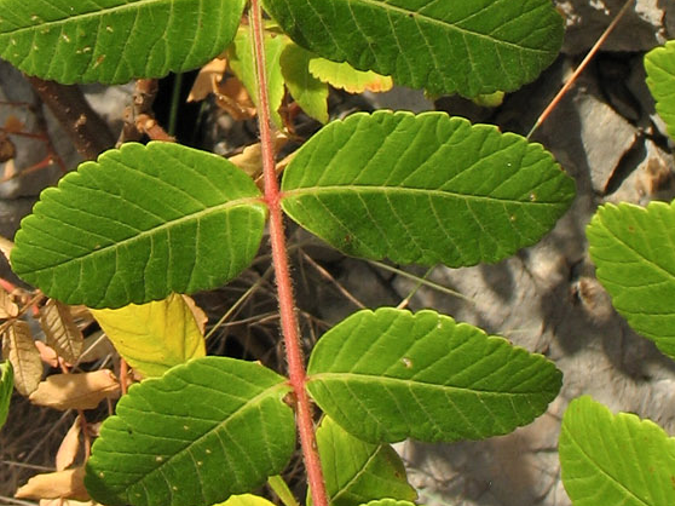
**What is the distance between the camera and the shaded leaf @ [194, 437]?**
23.1 cm

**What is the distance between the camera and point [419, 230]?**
23.3 cm

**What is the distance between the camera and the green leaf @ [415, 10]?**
23.5 cm

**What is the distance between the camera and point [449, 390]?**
23.3 cm

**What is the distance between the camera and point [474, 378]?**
23.2 cm

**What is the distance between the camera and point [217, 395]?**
23.3 cm

